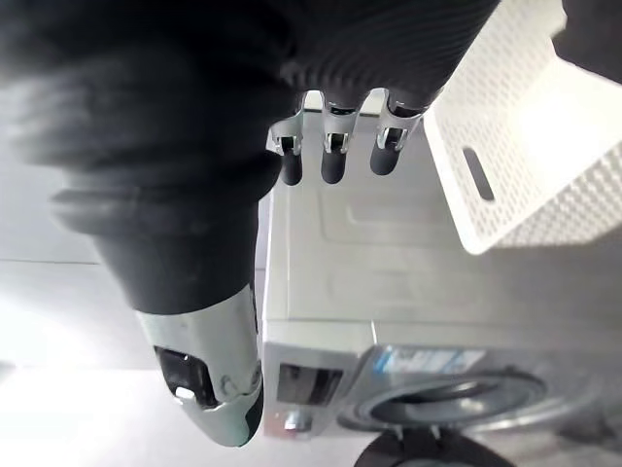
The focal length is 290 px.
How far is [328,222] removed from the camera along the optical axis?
0.484 metres

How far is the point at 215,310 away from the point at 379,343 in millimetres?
329

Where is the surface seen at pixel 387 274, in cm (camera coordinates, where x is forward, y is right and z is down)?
(42.3, 12.1, 4.4)

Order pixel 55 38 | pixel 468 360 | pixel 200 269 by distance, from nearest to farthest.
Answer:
1. pixel 55 38
2. pixel 200 269
3. pixel 468 360

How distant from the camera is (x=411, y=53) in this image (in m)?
0.069

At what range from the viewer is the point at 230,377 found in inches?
3.14

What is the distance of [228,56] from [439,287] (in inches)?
16.97

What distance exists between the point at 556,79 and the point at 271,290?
0.437 metres

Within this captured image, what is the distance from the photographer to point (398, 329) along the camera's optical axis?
371 mm

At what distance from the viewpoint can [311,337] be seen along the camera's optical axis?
36.0 cm

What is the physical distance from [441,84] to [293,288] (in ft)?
1.103

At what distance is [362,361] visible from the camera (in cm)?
34.9

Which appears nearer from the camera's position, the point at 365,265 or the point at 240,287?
the point at 240,287

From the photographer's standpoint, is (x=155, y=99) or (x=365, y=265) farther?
(x=365, y=265)

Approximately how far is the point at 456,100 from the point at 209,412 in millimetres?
471

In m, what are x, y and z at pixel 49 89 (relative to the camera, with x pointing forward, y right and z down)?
(0.040, -0.035, -0.021)

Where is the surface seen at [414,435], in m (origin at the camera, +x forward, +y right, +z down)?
(0.673, 0.256, 0.440)

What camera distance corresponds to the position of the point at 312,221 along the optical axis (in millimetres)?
485

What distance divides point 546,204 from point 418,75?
250 mm

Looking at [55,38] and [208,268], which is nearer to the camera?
[55,38]

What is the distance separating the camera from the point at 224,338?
0.074 metres

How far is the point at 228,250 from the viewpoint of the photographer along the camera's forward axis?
6.2 centimetres

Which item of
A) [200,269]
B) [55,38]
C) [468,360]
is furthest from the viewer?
[468,360]
